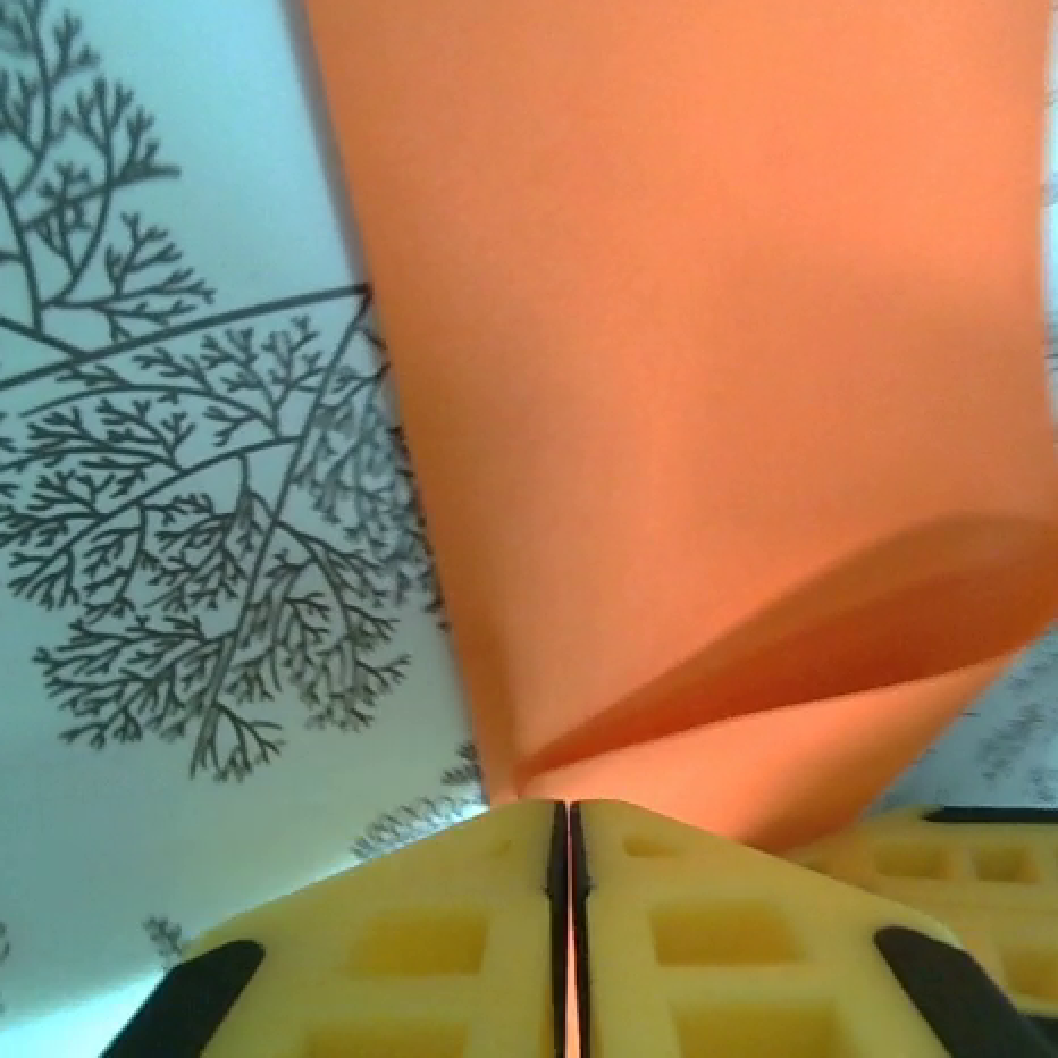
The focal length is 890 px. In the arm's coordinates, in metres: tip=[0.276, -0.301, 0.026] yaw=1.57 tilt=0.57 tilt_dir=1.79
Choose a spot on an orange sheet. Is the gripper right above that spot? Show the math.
Orange sheet: at (698, 223)
Going straight down, the gripper lands at: (519, 785)
Offset right in the picture ~ 0.023 m
Offset up in the picture ~ 0.061 m
Picture right, in the arm's axes = (cos(yaw), sin(yaw)) = (cos(1.57), sin(1.57)) = (0.001, 1.000)
Picture up, in the arm's axes = (-sin(yaw), cos(yaw)) = (-1.000, 0.001)
Move = offset right * picture right + offset up * picture up = 0.023 * (0.001, 1.000) + 0.061 * (-1.000, 0.001) = (-0.061, 0.023) m
New position = tip + move = (0.276, -0.301) + (-0.061, 0.023) = (0.215, -0.278) m
Distance to move = sqrt((-0.061)**2 + 0.023**2) = 0.065 m
Lined up (within 0.02 m)? 0.065 >= 0.02, so no
